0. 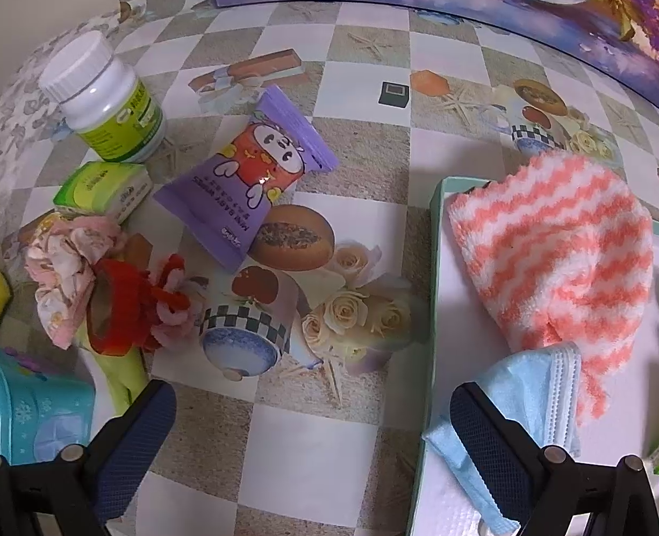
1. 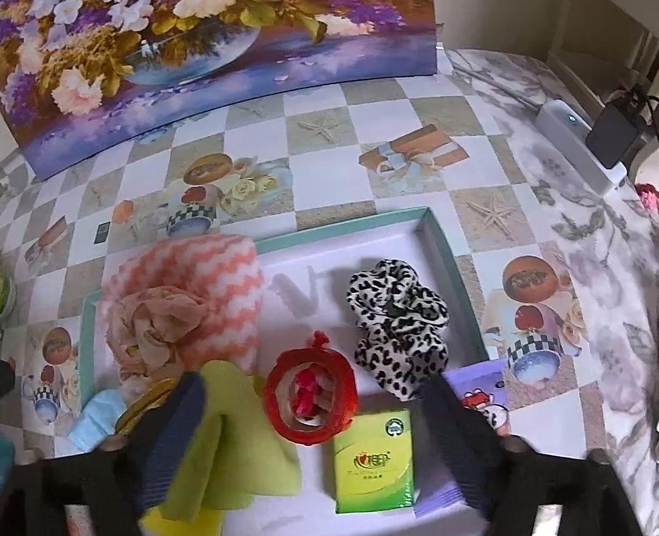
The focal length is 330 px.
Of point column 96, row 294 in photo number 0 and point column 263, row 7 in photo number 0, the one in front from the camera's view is point column 96, row 294 in photo number 0.
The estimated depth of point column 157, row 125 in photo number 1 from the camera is 34.6 cm.
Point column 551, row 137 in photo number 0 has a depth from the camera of 19.8 cm.
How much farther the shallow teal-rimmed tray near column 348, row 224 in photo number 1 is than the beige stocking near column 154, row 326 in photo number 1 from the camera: 5.6 cm.
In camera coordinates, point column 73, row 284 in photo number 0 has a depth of 14.3 cm.
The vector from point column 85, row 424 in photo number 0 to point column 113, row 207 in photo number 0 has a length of 13.8 cm.
